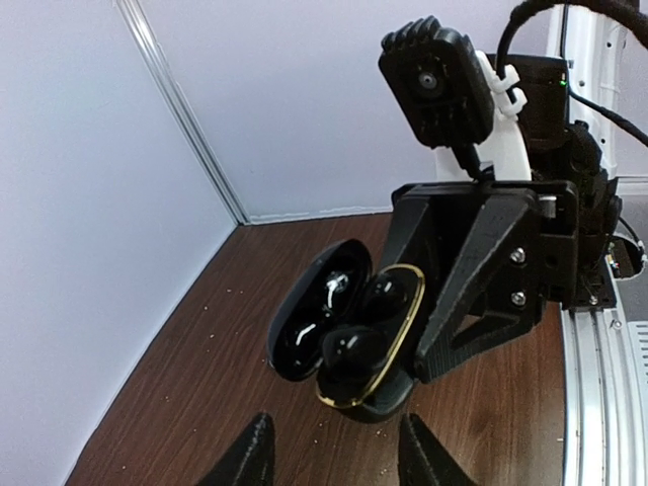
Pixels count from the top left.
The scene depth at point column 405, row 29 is 11.1 centimeters.
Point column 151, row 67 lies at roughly 64.0 centimeters from the camera.
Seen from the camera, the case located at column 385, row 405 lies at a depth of 9.9 centimeters.
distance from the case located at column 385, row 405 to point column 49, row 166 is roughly 67.1 centimeters
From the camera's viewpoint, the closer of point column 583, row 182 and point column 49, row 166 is point column 583, row 182.
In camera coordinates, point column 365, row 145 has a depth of 65.1 centimeters.
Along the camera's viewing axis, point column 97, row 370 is 52.1 centimeters out.
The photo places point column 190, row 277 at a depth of 75.5 centimeters.
